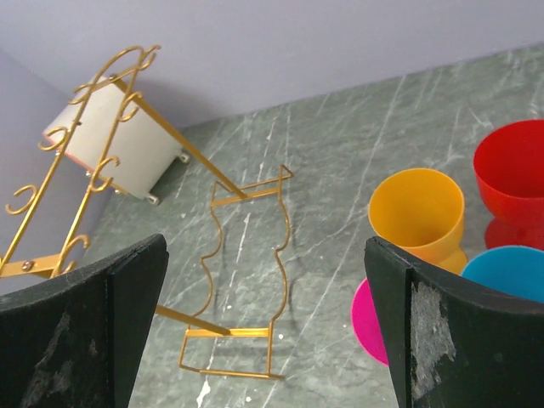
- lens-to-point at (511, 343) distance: 5.6 centimetres.
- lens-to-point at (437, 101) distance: 55.0 centimetres.
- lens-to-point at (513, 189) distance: 34.1 centimetres.
